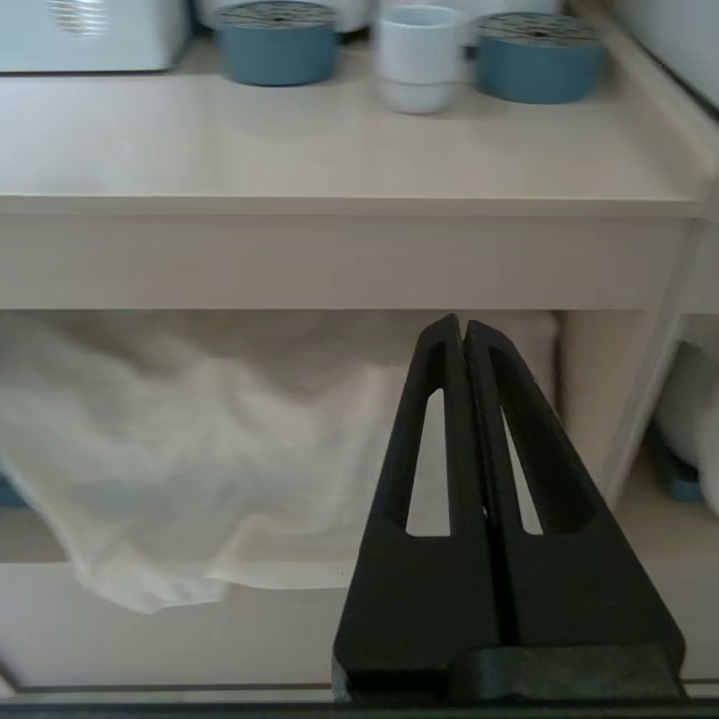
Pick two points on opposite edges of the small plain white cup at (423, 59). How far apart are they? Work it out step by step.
Actual size ≈ 7.7 cm
Edges: (373, 53), (465, 64)
Size in the image = √((465 - 373)² + (64 - 53)²) = 93 px
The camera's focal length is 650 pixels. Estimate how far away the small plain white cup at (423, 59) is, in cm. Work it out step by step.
Distance from the camera = focal length × actual size / size in the image = 650 × 7.7 / 93 = 53.8 cm
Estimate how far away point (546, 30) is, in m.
0.603
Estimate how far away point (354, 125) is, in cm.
54.9
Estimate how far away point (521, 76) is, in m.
0.581
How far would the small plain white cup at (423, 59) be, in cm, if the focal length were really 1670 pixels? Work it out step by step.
Distance from the camera = focal length × actual size / size in the image = 1670 × 7.7 / 93 = 138.3 cm
